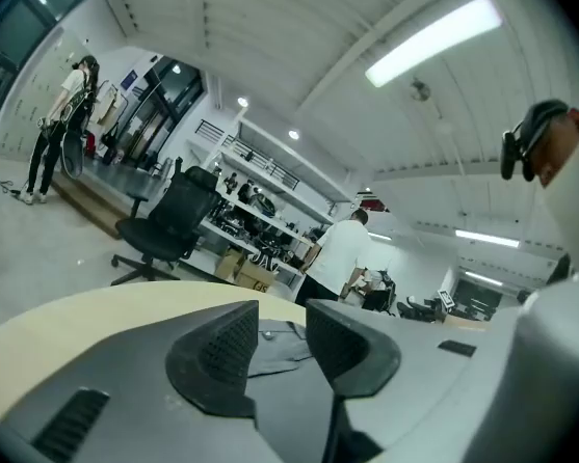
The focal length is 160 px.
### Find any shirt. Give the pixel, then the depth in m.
(275,346), 0.3 m

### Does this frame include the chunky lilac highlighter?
no

